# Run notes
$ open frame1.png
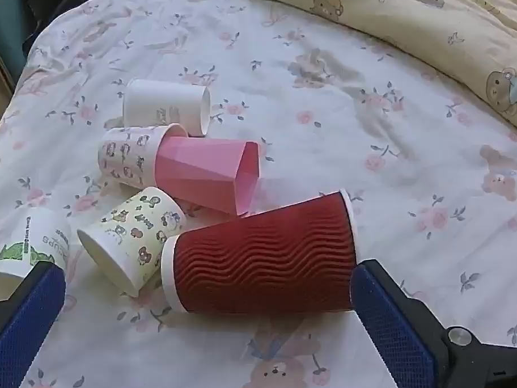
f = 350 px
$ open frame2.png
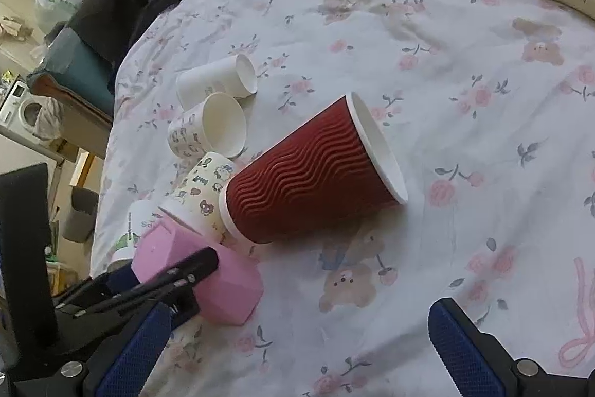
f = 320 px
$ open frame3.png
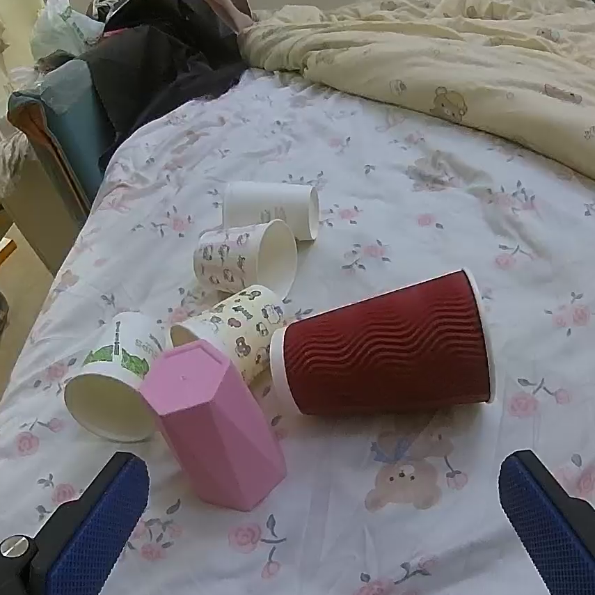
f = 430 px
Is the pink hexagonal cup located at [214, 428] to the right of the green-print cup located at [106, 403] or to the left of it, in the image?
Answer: right
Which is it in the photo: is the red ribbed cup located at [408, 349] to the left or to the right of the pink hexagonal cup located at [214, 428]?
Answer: right
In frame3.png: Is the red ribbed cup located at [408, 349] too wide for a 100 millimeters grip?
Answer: no
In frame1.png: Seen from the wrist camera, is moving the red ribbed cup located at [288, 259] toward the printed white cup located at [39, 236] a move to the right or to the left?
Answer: left
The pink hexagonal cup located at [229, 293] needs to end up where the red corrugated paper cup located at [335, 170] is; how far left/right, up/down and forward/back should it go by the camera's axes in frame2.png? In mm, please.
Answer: right: 76 millimeters / up: 88 millimeters / back: 47 millimeters
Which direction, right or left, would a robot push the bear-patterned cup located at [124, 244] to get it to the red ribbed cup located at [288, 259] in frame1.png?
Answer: right
